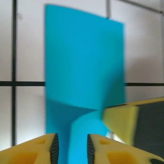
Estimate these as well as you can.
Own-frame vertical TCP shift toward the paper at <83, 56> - Up
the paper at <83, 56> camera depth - 0.162 m
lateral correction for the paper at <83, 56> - Right by 0.011 m
